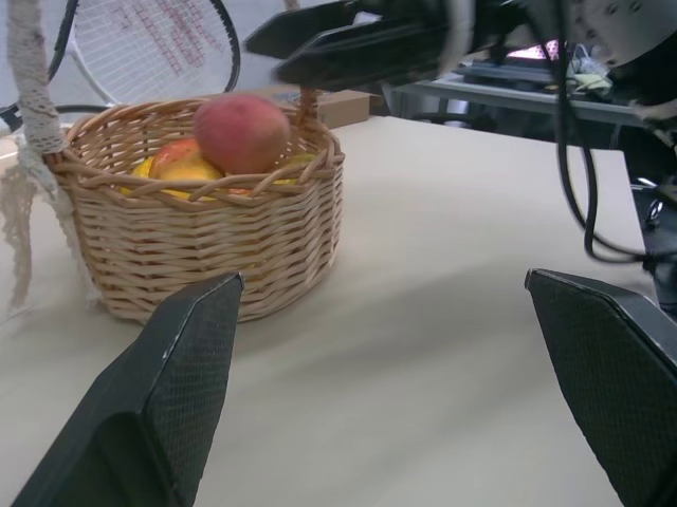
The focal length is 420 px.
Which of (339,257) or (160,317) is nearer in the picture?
(160,317)

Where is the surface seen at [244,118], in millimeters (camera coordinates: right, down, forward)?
(-62, -91, 277)

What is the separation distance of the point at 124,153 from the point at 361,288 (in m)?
0.213

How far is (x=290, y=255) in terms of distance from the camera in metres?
0.259

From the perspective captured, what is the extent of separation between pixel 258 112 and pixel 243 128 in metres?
0.017

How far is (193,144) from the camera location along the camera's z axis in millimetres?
312

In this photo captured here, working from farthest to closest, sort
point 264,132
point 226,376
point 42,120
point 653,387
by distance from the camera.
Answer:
1. point 264,132
2. point 42,120
3. point 226,376
4. point 653,387

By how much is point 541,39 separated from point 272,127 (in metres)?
0.174

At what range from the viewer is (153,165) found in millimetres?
304

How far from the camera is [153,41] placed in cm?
68.2

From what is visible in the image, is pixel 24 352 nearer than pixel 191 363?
No

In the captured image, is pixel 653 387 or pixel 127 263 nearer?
pixel 653 387

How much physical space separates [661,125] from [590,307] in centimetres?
27.8

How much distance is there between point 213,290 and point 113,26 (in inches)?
28.04

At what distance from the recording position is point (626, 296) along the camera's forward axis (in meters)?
0.073

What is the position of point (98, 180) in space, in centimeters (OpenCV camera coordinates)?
(-12.4, -3.9, 21.4)

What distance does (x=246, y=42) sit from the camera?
0.286 m

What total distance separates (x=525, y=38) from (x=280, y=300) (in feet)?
0.715

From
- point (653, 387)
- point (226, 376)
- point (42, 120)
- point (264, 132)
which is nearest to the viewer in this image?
point (653, 387)

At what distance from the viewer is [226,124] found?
277 mm

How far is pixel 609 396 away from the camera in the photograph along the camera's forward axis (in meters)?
0.071

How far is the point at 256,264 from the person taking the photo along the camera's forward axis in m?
0.250

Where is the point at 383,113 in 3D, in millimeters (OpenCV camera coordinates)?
(86, -271, 795)
